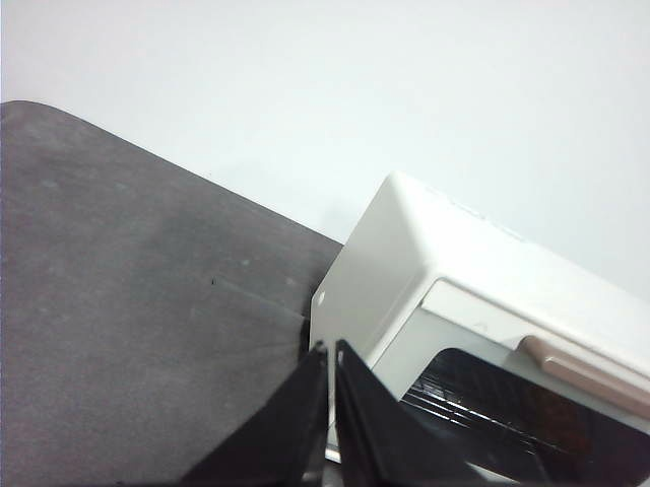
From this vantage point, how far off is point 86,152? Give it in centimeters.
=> I'd say 61.6 cm.
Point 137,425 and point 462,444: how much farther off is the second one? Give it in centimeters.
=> Point 462,444 is farther by 12.8 cm.
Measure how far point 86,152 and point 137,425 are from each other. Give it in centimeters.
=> ~42.6 cm
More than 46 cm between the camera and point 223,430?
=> no
